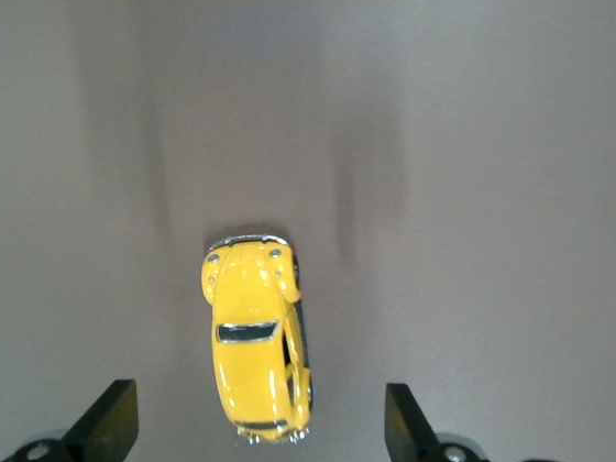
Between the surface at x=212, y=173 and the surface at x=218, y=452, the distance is 162 mm.
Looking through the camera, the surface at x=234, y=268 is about 200 mm away.
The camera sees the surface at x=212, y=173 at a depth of 214 mm.
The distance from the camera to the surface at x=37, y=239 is 230 mm.
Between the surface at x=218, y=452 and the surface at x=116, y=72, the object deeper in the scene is the surface at x=218, y=452.
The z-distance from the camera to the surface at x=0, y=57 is 213 mm.
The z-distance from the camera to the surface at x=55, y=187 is 223 mm.
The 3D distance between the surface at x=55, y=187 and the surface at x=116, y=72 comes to 70 mm.
